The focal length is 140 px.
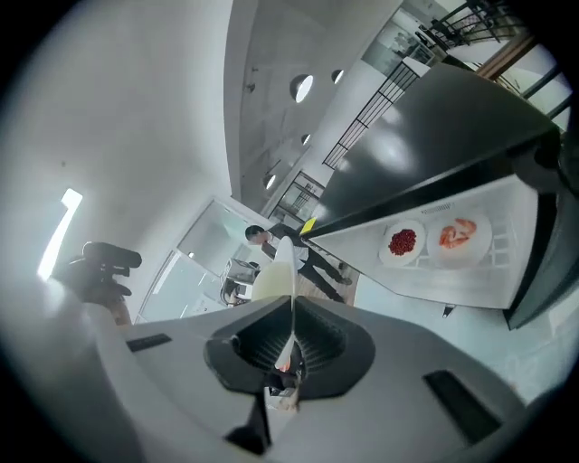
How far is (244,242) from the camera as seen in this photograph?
2064mm

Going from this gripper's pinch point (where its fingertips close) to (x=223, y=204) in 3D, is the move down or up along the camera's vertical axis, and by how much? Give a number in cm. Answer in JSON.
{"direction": "up", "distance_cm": 42.2}

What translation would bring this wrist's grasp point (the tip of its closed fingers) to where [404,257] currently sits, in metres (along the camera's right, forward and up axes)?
(0.295, 0.183, -0.018)

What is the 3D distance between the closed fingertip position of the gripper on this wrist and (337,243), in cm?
27.9

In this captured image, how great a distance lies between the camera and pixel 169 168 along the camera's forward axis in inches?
64.93

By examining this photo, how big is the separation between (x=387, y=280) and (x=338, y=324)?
1.466 ft

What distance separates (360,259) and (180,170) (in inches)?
105.52

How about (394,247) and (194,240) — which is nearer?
(394,247)

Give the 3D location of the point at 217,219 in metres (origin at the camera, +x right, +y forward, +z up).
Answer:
(-1.148, 1.955, 0.161)

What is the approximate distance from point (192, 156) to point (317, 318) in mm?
2337

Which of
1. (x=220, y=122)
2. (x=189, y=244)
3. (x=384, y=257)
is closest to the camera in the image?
(x=384, y=257)

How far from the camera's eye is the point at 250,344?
0.056m

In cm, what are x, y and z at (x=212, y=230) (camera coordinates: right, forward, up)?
(-122.8, 192.9, -0.6)

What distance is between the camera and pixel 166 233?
158.8 centimetres

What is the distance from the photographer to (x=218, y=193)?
6.247ft

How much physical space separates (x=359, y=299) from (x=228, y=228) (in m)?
1.964

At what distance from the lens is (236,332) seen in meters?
0.050

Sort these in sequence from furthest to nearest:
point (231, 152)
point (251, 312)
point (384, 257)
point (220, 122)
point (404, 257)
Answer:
point (231, 152), point (220, 122), point (384, 257), point (404, 257), point (251, 312)

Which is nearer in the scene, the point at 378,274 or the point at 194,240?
the point at 378,274

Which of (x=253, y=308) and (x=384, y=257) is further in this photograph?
(x=384, y=257)

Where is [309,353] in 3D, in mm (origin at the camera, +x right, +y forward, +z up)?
(13, 82, -93)

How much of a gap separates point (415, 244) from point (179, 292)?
2524mm

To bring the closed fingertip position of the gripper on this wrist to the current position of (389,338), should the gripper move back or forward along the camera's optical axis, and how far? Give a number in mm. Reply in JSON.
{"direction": "back", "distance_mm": 64}

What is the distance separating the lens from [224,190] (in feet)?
6.345

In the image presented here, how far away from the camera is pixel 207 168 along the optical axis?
1653mm

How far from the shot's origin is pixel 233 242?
203.6 cm

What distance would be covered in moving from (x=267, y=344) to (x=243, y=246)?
7.008ft
